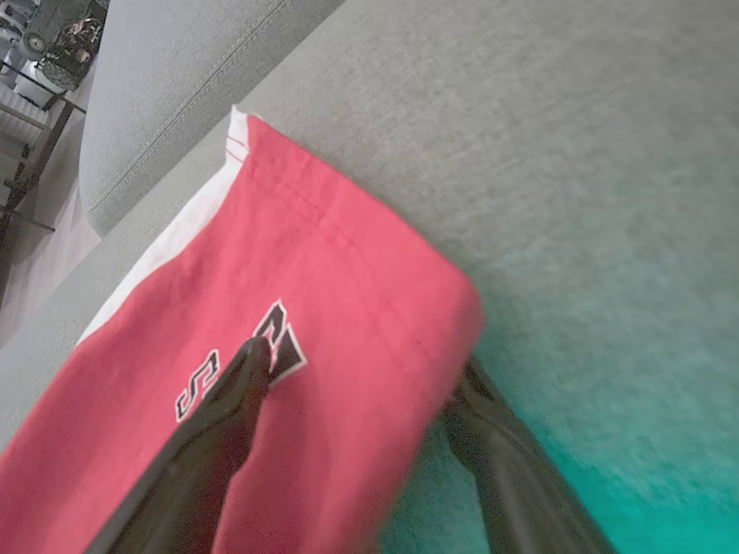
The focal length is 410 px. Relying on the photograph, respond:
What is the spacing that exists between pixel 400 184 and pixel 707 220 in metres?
0.073

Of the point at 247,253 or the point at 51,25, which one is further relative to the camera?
the point at 51,25

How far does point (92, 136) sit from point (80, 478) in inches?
18.94

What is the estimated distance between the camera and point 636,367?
0.247 ft

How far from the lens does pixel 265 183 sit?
143 mm

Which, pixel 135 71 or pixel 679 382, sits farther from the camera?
pixel 135 71

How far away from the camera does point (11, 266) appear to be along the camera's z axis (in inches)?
79.79

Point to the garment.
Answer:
(280, 257)

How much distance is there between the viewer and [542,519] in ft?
0.197

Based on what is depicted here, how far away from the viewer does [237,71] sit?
0.381m

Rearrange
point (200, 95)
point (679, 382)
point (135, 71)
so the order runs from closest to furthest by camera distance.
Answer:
point (679, 382), point (200, 95), point (135, 71)

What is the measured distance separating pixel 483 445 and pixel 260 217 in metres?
0.102

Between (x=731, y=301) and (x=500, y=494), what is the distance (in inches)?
2.04

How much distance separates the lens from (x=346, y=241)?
0.112 m

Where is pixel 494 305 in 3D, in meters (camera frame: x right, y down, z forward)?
(0.028, 0.007, 0.094)

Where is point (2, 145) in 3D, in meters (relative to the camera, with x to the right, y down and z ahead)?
(-2.266, -0.825, 2.418)

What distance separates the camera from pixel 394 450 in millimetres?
78

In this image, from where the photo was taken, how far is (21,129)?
252.7 cm
